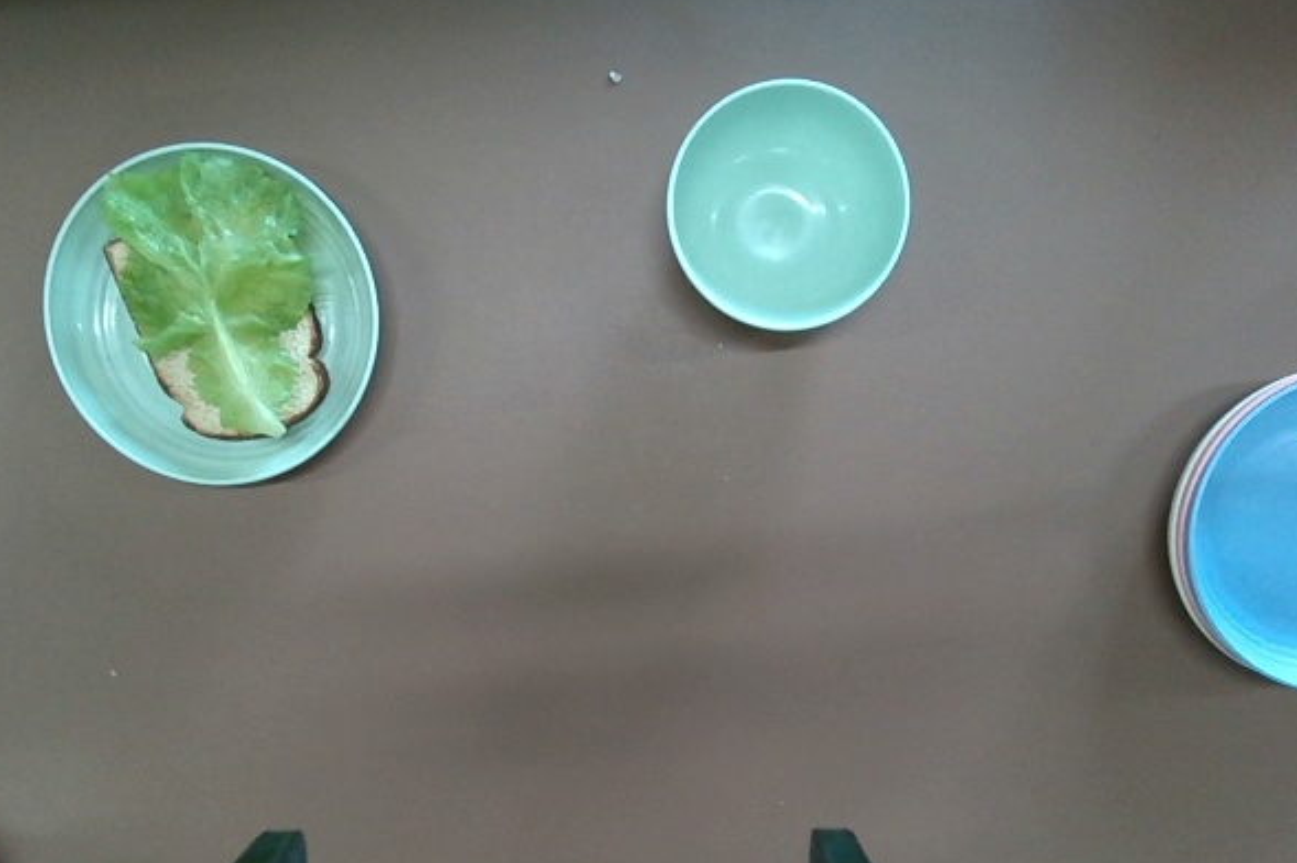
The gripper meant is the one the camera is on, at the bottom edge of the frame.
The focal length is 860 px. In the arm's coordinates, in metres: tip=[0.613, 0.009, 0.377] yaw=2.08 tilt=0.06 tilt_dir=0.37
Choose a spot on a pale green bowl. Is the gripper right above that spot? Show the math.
Pale green bowl: at (787, 192)
Spot straight below the gripper: (604, 535)
Error right in the picture ≈ 0.112 m
Error up in the picture ≈ 0.204 m
Picture right, in the arm's axes = (cos(yaw), sin(yaw)) = (cos(2.08), sin(2.08)) = (-0.487, 0.873)
Picture up, in the arm's axes = (-sin(yaw), cos(yaw)) = (-0.873, -0.487)
Move = error right × picture right + error up × picture up = 0.112 × (-0.487, 0.873) + 0.204 × (-0.873, -0.487) = (-0.233, -0.002) m
Target = tip + move = (0.613, 0.009) + (-0.233, -0.002) = (0.380, 0.007) m
Distance to move = √((-0.233)² + (-0.002)²) = 0.233 m
Lined up (within 0.02 m)? 0.233 ≥ 0.02, so no
